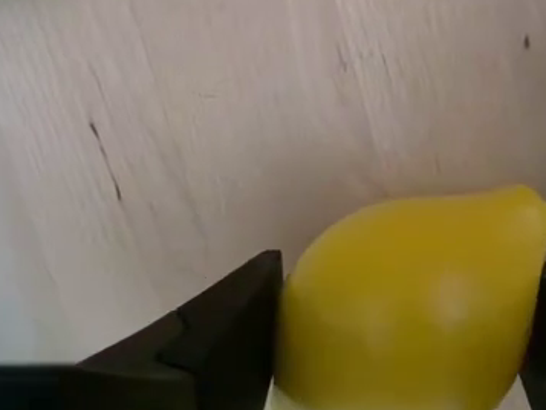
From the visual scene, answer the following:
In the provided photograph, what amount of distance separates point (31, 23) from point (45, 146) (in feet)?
0.094

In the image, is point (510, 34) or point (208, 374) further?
point (510, 34)

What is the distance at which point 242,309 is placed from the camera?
78 millimetres

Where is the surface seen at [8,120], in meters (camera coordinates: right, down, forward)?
(-0.064, -0.021, 0.131)

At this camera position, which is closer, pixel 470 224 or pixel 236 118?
pixel 470 224

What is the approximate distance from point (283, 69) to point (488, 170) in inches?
1.83

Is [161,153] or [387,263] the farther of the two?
[161,153]

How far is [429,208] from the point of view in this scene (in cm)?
8.0

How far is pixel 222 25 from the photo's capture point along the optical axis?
106 mm

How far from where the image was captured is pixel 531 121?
3.41 inches

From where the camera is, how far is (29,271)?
136 mm

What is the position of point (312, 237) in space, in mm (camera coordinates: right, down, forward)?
(9, 7, 107)

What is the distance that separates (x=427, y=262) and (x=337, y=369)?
2.2 centimetres

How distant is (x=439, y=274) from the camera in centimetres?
7.2

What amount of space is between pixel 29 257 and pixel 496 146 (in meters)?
0.115

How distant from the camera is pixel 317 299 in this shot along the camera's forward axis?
0.078 metres

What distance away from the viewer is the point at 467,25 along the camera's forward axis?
0.088 m

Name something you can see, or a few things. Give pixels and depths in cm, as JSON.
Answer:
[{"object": "yellow lemon", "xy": [409, 312], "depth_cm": 7.2}]
